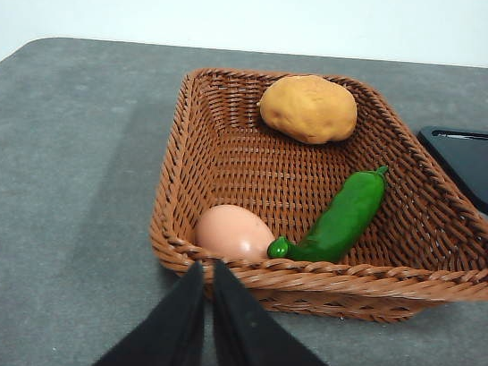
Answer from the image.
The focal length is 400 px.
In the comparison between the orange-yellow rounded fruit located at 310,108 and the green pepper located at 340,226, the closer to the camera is the green pepper.
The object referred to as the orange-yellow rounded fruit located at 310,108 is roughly 91 mm long.
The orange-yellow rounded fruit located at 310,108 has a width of 63 mm.
